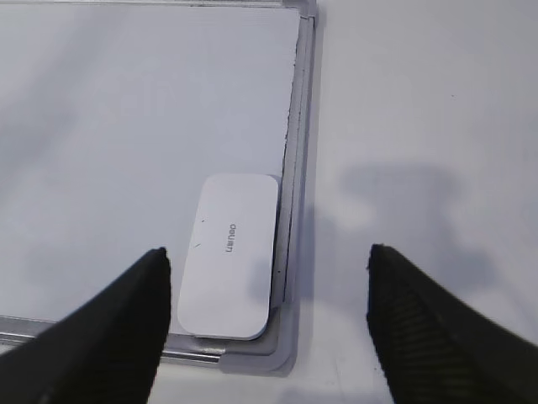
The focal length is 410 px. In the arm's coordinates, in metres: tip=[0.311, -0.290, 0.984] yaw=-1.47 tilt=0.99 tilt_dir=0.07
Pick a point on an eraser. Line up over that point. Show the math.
Eraser: at (229, 255)
Spot straight below the gripper: (254, 371)
Gap right in the picture: about -0.019 m
Gap up in the picture: about 0.072 m
Picture right, in the arm's axes = (cos(yaw), sin(yaw)) = (cos(-1.47), sin(-1.47)) = (0.101, -0.995)
Picture up, in the arm's axes = (-sin(yaw), cos(yaw)) = (0.995, 0.101)
Move = gap right * picture right + gap up * picture up = -0.019 * (0.101, -0.995) + 0.072 * (0.995, 0.101) = (0.070, 0.026) m
Goal = tip + move = (0.311, -0.290) + (0.070, 0.026) = (0.381, -0.264) m
Distance to move = sqrt(0.070^2 + 0.026^2) = 0.075 m
Lined up before the move (within 0.02 m)? 0.075 >= 0.02, so no
